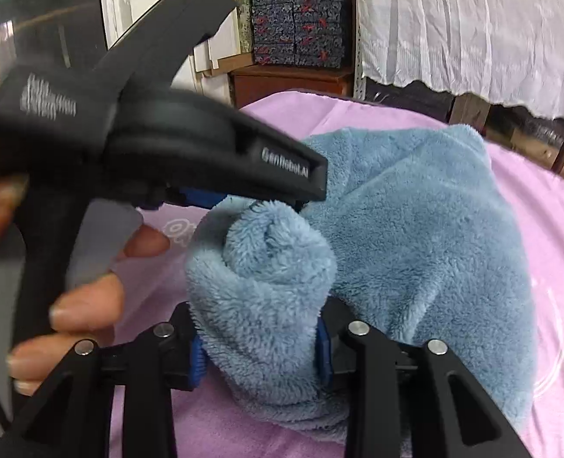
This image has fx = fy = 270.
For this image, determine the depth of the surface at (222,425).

4.7 inches

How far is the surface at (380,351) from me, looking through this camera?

2.7 inches

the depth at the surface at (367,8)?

26.9 inches

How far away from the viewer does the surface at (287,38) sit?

42.4 inches

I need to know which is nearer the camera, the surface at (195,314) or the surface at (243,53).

the surface at (195,314)

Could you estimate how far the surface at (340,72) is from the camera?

40.7 inches

